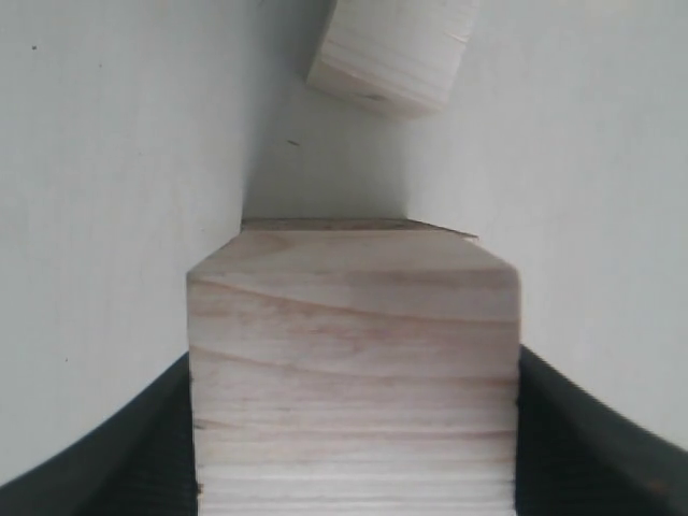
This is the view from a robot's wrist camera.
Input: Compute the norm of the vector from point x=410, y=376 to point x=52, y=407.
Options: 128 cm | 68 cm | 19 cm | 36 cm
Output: 19 cm
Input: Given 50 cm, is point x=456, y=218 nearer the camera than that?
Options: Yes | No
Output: Yes
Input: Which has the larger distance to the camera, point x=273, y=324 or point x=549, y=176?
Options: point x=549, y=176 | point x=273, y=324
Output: point x=549, y=176
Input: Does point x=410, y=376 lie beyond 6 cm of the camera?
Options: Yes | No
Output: Yes
